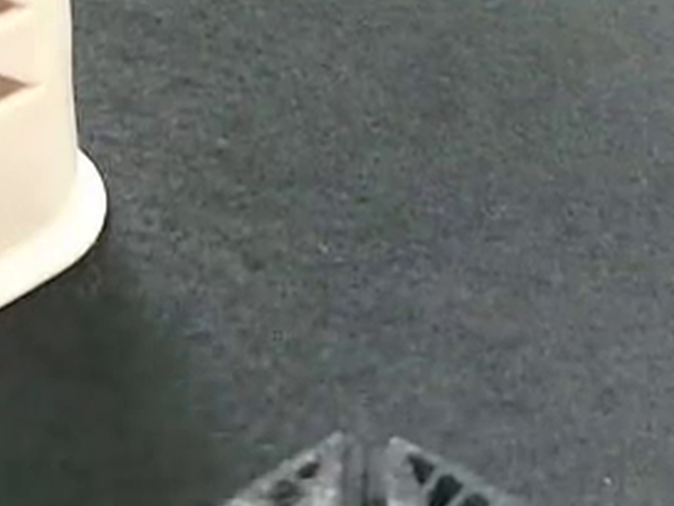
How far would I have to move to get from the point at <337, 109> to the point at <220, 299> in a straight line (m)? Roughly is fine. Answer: A string stretched from the point at <337, 109> to the point at <220, 299> would measure 0.06 metres.
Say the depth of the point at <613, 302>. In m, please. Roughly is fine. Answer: The camera is separated from the point at <613, 302> by 0.23 metres.
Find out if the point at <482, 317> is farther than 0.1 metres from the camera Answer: Yes
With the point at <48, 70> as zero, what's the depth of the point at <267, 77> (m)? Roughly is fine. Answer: The point at <267, 77> is farther from the camera than the point at <48, 70> by 0.07 metres.
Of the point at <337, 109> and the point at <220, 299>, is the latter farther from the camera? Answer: No
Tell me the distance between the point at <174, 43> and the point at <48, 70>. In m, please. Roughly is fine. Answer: As the crow flies, the point at <174, 43> to the point at <48, 70> is 0.07 metres.
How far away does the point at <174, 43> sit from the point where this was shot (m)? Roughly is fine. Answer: In camera coordinates, the point at <174, 43> has a depth of 0.26 metres.
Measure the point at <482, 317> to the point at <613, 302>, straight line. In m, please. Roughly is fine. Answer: The point at <613, 302> lies at a distance from the point at <482, 317> of about 0.03 metres.
